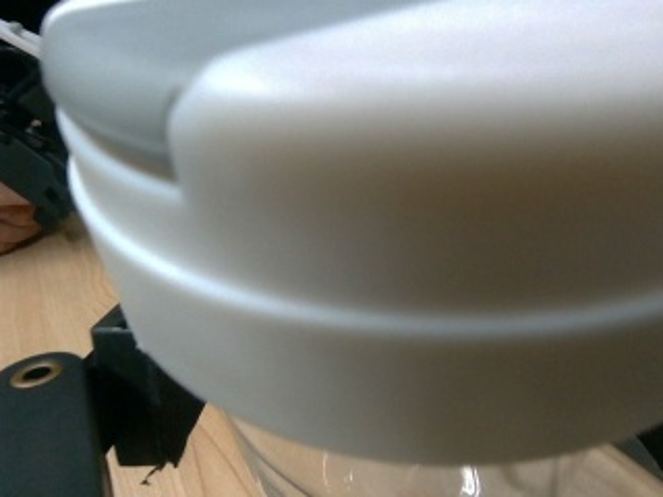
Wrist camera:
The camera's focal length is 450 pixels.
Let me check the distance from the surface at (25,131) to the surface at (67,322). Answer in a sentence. My estimate is 12.3 cm.
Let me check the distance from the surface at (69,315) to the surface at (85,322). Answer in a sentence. My estimate is 1.5 cm.
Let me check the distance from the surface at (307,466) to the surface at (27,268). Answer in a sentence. My estimate is 26.0 cm.
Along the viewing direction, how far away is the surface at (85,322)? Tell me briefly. 27.2 cm.
